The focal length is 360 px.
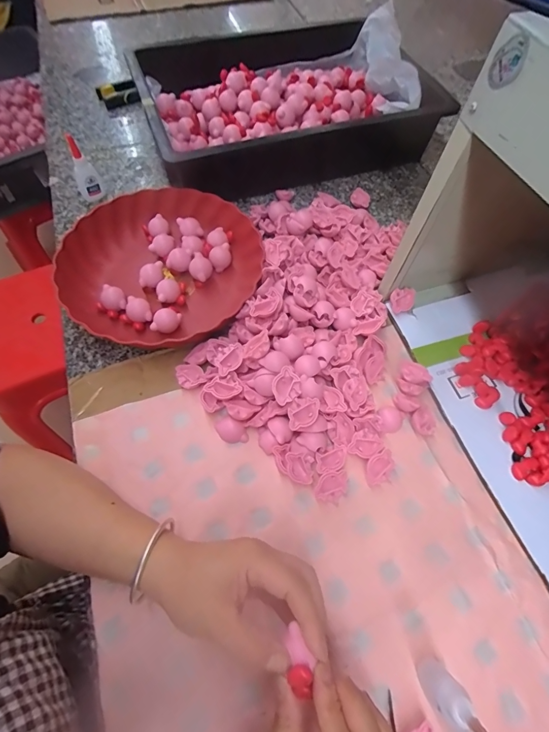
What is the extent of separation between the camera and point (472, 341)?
1.381 feet

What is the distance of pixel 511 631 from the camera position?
30.7 cm

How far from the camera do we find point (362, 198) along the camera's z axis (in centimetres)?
54.5

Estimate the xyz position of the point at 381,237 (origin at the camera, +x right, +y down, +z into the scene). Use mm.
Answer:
(147, -177, 499)

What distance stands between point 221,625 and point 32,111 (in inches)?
47.19

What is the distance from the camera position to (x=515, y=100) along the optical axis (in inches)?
9.31

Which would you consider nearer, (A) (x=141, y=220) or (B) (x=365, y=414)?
(B) (x=365, y=414)

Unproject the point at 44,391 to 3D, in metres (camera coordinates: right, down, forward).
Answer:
(-0.444, 0.050, 0.698)

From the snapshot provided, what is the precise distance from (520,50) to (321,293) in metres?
0.25

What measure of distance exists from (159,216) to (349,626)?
501 millimetres

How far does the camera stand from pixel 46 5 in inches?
29.86

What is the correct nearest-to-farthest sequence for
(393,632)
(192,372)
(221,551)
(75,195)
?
1. (221,551)
2. (393,632)
3. (192,372)
4. (75,195)

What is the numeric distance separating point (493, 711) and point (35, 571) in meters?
0.51

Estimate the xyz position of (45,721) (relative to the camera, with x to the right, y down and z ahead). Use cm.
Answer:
(-14.3, 22.2, 22.5)

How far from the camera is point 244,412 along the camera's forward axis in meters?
0.36

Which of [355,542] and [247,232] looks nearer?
[355,542]

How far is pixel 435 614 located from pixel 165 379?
33.8cm

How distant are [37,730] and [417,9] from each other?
1.30 m

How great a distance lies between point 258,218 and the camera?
1.652ft

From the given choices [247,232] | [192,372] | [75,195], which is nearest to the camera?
[192,372]

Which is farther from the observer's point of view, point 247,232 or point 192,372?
point 247,232

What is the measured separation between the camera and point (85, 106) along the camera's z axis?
62.4 centimetres

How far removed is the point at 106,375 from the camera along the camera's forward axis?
398 millimetres
